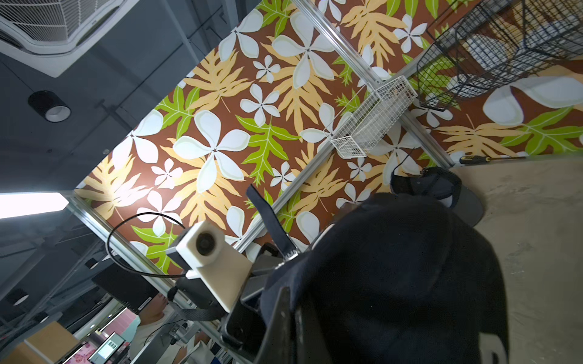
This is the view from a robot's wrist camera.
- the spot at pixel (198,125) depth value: 728 mm
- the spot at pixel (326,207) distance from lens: 798 mm
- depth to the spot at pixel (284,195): 739 mm
